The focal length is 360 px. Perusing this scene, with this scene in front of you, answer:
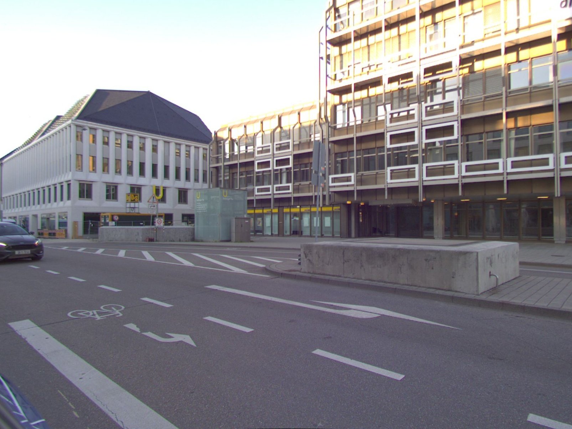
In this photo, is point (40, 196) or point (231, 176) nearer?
point (231, 176)

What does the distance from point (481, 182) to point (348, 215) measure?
11673 millimetres

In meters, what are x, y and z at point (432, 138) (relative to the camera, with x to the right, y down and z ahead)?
(10.26, -5.15, 24.77)

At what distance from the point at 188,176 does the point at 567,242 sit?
44.3m

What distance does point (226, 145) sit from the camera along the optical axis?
42145mm

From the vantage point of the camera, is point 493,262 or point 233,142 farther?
point 233,142

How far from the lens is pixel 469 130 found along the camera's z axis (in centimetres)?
2331

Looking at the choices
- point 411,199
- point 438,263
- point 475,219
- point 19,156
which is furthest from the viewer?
point 19,156

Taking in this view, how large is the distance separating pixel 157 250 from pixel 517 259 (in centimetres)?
1660

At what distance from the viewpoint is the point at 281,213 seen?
3674cm

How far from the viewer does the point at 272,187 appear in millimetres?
35783

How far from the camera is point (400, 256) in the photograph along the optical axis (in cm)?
681

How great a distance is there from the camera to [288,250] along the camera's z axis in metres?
19.8

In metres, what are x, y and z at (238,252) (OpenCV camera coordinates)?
(-2.42, 1.88, 18.11)

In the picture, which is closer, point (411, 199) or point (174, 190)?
point (411, 199)

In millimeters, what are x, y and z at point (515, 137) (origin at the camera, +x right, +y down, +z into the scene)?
(14211, -4649, 21835)

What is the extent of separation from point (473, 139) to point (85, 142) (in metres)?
40.4

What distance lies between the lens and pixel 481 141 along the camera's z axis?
2305cm

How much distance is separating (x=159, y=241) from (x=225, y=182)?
17012mm

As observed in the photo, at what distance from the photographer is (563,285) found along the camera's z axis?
697 cm

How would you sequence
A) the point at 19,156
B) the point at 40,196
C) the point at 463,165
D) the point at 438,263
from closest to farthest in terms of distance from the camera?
the point at 438,263 < the point at 463,165 < the point at 40,196 < the point at 19,156

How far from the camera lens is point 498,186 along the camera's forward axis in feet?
72.9

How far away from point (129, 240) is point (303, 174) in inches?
828
